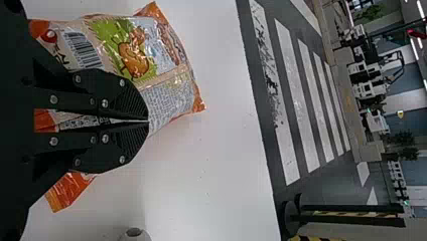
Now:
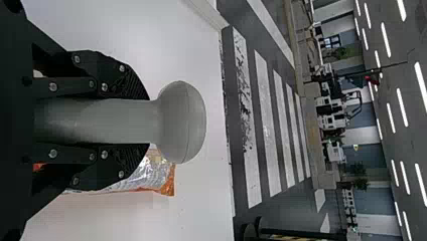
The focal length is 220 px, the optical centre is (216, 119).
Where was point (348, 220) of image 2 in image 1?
[398, 193]
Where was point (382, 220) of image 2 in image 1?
out of view
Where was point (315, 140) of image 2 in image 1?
[352, 110]
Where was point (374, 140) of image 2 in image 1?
[422, 104]
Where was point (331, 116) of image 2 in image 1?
[368, 83]
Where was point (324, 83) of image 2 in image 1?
[357, 48]
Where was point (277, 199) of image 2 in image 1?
[316, 175]
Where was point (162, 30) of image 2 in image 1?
out of view
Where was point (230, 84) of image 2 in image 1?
[252, 57]
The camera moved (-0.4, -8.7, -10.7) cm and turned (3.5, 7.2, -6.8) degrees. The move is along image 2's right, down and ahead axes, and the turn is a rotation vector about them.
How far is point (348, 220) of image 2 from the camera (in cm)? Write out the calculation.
In image 1: (398, 193)
Lens distortion: small
Without the rotation = (398, 193) rotated by (-3.5, -7.2, 6.8) degrees = (350, 219)
Disparity in x = 350 - 348 = 2 px, too small to triangulate
Depth by eye: about 1246.8 cm
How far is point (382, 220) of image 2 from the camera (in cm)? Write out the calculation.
In image 1: out of view, so can't triangulate
Depth by eye: about 1173.1 cm
